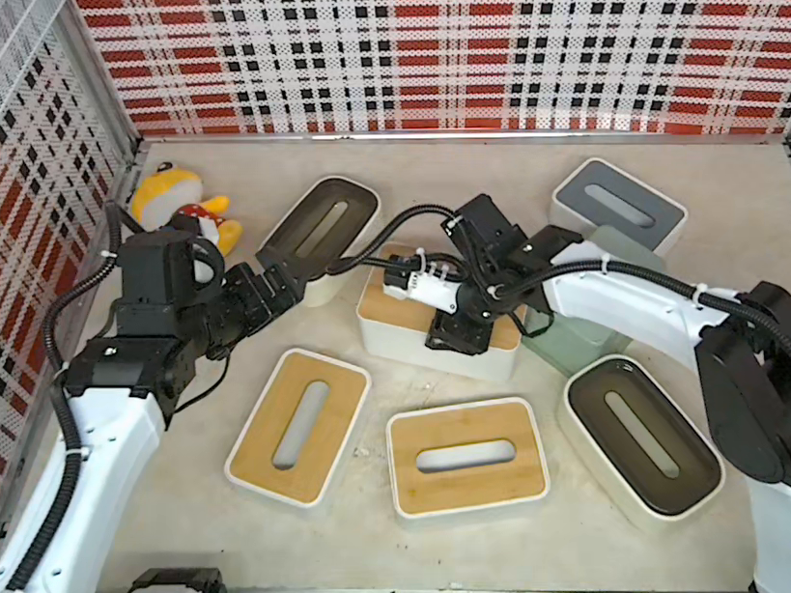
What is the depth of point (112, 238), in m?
0.609
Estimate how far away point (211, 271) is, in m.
0.699
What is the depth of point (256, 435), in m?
0.850
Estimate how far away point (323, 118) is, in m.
1.271
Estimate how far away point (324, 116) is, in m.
1.268
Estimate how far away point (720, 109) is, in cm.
123.9
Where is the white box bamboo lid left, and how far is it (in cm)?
(292, 446), 88.6 cm
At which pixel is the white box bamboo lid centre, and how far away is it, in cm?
(491, 453), 86.2 cm
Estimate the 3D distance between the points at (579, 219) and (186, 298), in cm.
61.5
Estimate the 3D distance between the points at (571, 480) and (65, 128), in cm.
89.4
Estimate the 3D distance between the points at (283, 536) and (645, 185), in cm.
70.4
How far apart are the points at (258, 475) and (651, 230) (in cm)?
62.7
